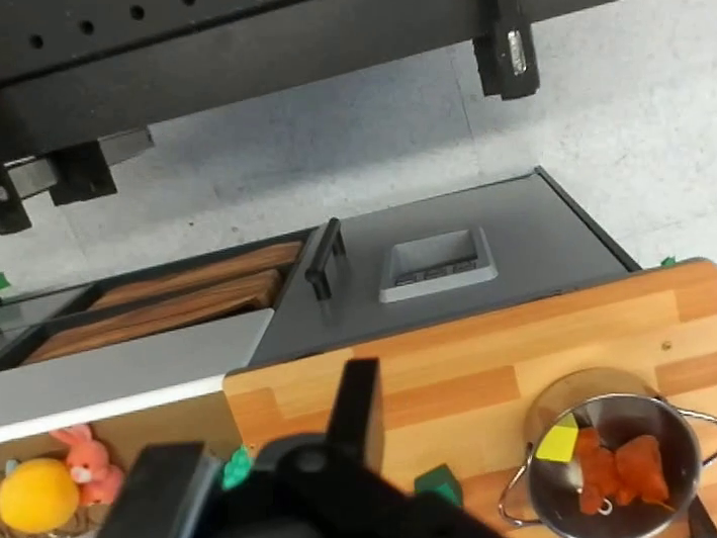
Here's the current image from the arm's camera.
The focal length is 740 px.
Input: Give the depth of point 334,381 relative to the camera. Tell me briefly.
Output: Roughly 58.5 cm.
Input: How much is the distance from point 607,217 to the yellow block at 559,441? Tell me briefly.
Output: roughly 57.6 cm
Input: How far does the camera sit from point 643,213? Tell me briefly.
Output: Around 102.8 cm.
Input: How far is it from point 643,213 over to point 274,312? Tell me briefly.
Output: Roughly 58.5 cm.
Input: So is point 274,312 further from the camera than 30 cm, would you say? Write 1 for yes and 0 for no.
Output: 1
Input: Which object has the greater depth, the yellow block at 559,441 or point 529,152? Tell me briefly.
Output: Looks like point 529,152.
